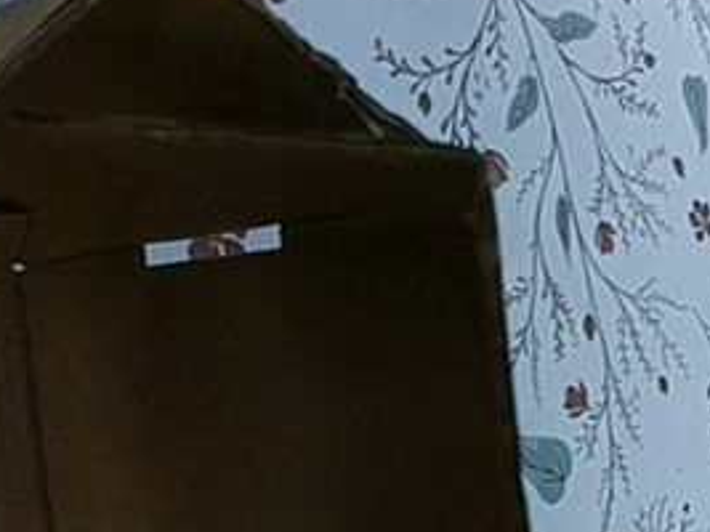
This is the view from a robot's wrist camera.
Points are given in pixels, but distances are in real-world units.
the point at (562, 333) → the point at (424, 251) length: 17.7 cm.
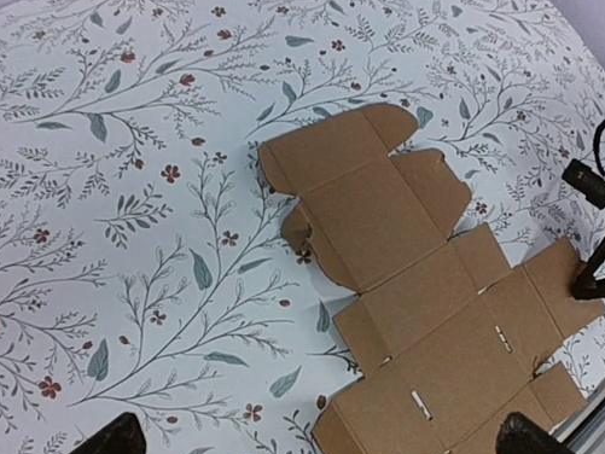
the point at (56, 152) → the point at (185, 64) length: 15.6 cm.
